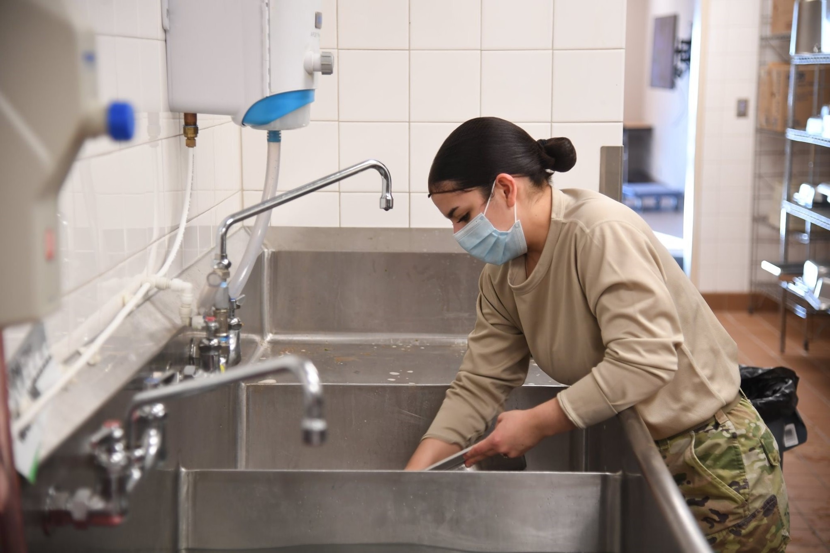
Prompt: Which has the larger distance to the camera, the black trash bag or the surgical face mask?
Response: black trash bag

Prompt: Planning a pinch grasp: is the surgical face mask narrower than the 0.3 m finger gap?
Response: yep

